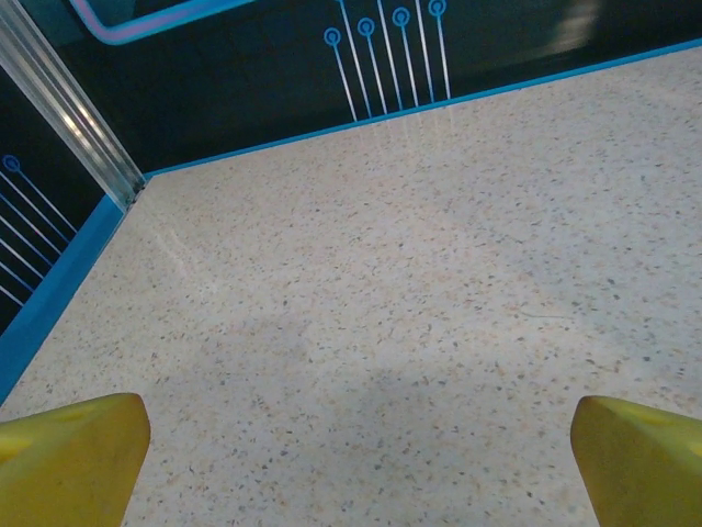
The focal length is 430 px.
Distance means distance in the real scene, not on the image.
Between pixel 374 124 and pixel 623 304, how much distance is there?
32.2 cm

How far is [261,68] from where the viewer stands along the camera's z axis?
0.485m

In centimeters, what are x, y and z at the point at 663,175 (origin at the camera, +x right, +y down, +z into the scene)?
(22.1, -6.2, 29.9)

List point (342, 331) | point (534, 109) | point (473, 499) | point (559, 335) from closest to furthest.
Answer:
point (473, 499), point (559, 335), point (342, 331), point (534, 109)

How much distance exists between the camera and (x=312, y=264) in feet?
1.103

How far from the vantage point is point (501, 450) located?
20.1cm

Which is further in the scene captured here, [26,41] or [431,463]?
[26,41]

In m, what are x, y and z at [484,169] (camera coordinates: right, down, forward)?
(0.113, -0.079, 0.360)

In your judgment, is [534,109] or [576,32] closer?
[534,109]

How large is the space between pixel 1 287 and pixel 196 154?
0.266 meters

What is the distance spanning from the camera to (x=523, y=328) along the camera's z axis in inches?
9.61

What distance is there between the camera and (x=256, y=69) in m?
0.486

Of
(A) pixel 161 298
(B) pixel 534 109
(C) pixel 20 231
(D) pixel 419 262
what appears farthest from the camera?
(C) pixel 20 231

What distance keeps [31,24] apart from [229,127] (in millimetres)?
222

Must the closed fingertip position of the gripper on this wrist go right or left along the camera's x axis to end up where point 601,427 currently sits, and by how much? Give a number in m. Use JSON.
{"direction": "right", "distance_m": 0.047}

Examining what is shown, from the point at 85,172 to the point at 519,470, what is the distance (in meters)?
0.571

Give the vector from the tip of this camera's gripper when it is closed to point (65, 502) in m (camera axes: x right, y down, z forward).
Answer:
(-0.048, 0.005, -0.024)

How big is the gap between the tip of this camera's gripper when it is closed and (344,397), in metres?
0.158

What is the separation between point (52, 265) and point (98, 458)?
48.5cm

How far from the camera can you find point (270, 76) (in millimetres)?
491

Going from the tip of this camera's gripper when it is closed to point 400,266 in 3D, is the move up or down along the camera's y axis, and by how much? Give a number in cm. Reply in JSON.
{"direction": "up", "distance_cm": 3.2}

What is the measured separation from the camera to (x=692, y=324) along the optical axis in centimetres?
21.8

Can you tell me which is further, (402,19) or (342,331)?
(402,19)

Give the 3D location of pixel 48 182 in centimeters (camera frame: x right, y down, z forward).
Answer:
(-34.3, -9.1, 47.9)

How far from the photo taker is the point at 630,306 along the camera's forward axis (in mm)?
235

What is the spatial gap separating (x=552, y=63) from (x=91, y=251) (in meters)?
0.548

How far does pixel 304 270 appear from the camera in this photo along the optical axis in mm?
332
